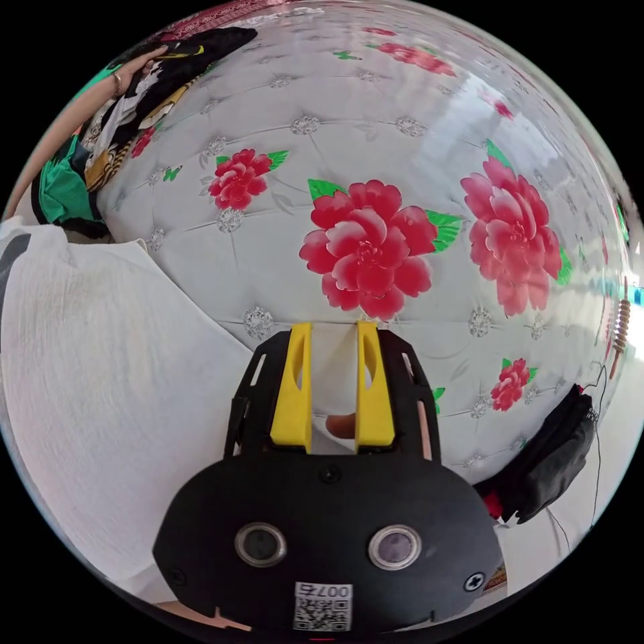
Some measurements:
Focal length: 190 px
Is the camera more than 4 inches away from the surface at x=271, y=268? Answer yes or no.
yes

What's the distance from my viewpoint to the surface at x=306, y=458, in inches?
1.9 inches

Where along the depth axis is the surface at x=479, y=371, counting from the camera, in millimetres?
178 millimetres

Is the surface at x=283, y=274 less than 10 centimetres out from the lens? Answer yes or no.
no

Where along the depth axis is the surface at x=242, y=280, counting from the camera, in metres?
0.183 metres

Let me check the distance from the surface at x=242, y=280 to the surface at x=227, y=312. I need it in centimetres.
4.0 centimetres

